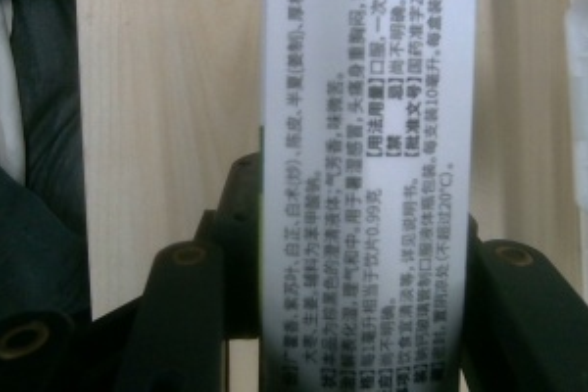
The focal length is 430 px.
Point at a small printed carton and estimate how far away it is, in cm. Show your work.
Position in the image: (365, 118)
Edges: (262, 155), (470, 158)
Apparent span = sqrt((470 - 262)**2 + (158 - 155)**2) = 208 px
True span ~ 3.1 cm
Depth = focal length * true span / apparent span = 430 * 3.1 / 208 = 6.4 cm
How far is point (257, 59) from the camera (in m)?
0.182
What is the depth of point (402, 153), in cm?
6.3
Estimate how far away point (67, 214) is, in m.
0.278
